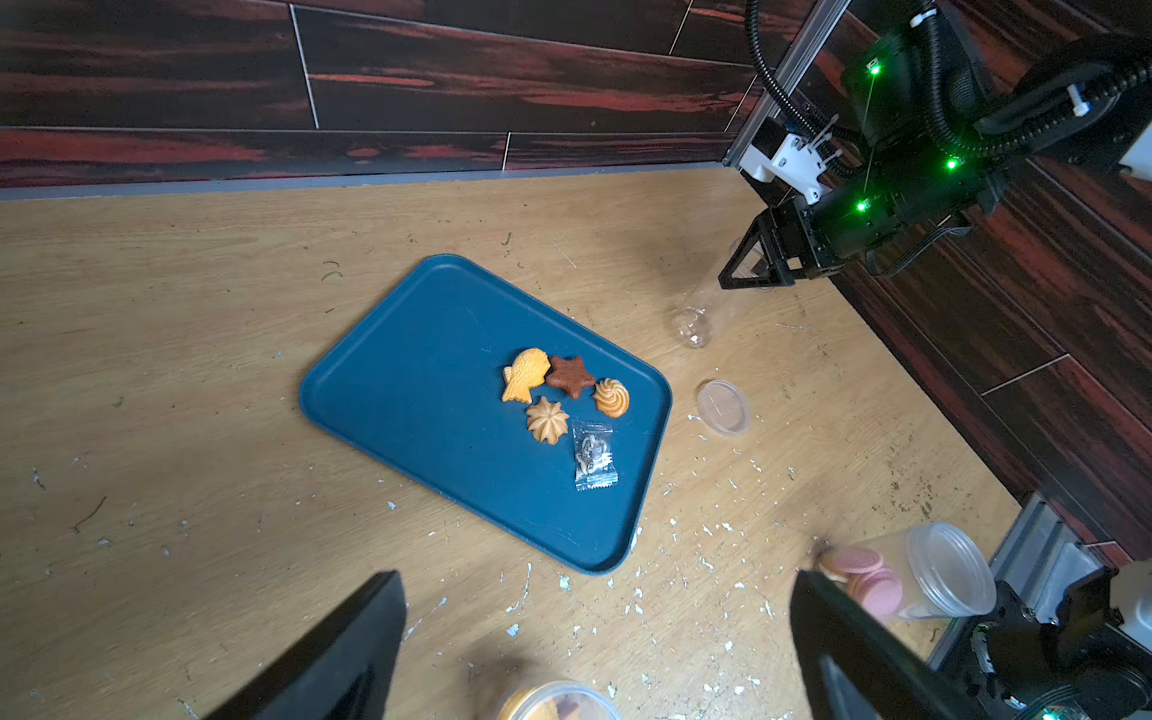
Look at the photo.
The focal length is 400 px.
the tray length - 0.315m
line length the packet @ (594, 455) to the loose lid @ (723, 407) - 0.191m
width (the tray) - 0.220m
Euclidean distance the table @ (186, 374) to the cookies @ (570, 375) - 0.316m
estimated depth of the cookies - 0.416m
